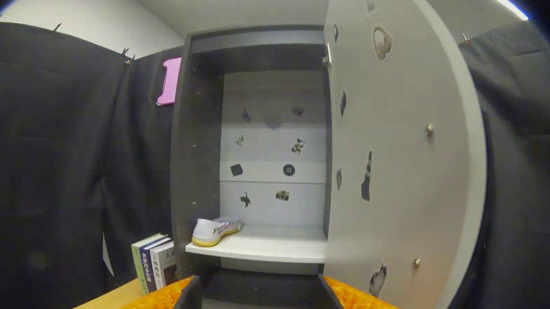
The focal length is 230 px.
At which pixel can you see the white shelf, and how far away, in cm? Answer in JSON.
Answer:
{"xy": [265, 248], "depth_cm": 48.7}

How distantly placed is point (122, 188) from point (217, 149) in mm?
549

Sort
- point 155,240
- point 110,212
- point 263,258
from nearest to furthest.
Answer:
point 263,258
point 155,240
point 110,212

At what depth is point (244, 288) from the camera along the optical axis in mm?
564

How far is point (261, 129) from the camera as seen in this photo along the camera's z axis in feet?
2.391

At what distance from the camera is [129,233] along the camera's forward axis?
85.5 centimetres

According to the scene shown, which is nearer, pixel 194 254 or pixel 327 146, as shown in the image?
pixel 194 254

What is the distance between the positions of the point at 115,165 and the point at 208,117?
1.921 ft

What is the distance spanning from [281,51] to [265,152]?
35.3 centimetres

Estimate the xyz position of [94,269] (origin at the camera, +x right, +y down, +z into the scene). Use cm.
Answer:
(-82.7, 55.7, 67.2)

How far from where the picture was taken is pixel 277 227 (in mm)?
661

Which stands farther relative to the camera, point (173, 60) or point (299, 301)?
point (173, 60)

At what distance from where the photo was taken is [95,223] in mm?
757

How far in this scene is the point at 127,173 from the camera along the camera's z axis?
86.1cm

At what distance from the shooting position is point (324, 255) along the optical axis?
0.443 m

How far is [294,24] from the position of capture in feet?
1.606

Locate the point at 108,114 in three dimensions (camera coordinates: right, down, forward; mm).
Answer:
(-773, -255, 872)

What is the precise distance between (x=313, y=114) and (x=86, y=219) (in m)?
1.042

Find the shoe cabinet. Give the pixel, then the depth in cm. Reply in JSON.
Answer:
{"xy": [201, 138], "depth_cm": 59.4}
